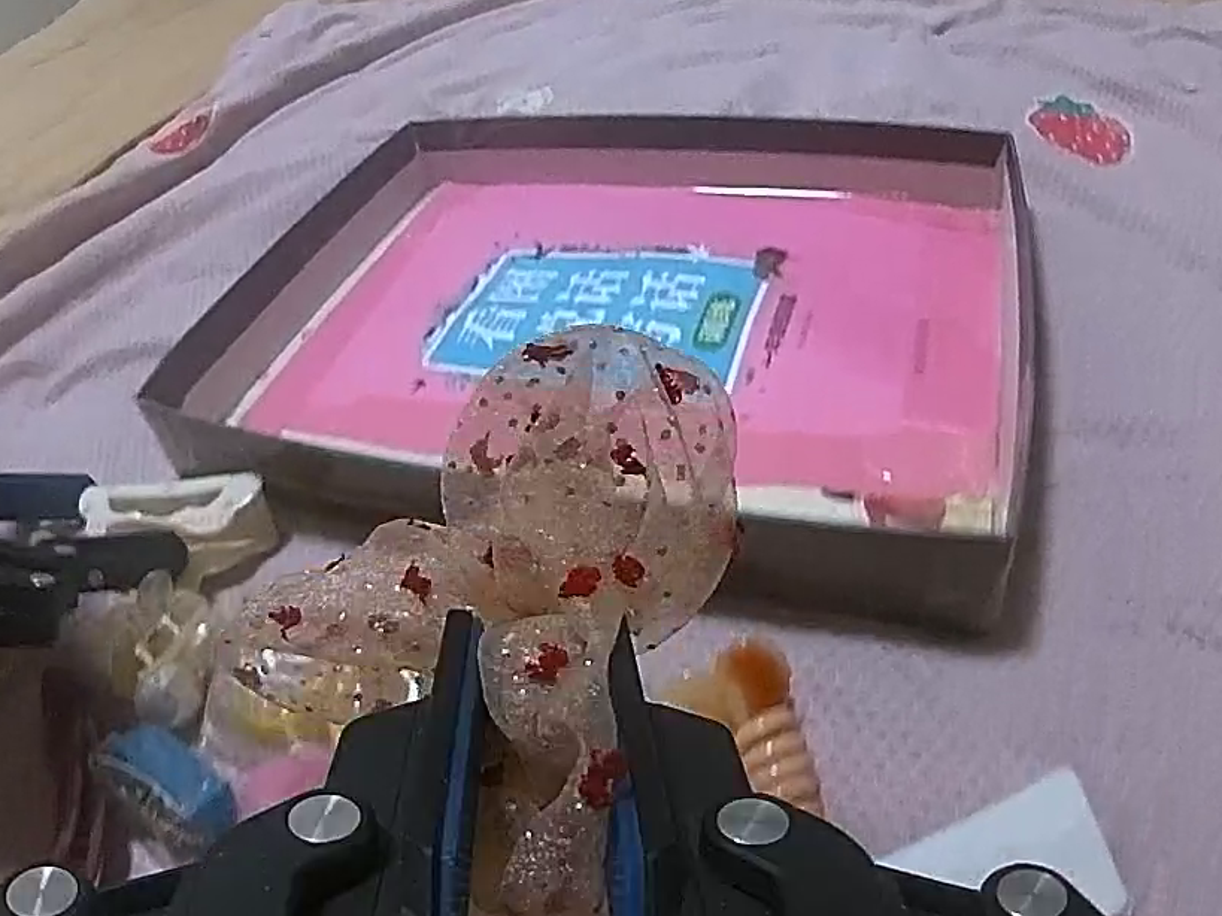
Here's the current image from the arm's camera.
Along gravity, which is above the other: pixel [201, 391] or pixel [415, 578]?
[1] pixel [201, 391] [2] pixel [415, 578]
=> 2
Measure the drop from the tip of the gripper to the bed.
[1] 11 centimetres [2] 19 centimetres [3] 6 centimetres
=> 1
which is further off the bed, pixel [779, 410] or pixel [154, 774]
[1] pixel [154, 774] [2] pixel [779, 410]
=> 1
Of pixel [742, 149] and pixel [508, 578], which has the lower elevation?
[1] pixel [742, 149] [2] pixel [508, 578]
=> 1
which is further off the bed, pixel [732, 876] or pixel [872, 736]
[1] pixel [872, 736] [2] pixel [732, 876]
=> 2
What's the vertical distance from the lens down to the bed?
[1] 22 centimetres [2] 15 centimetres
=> 1
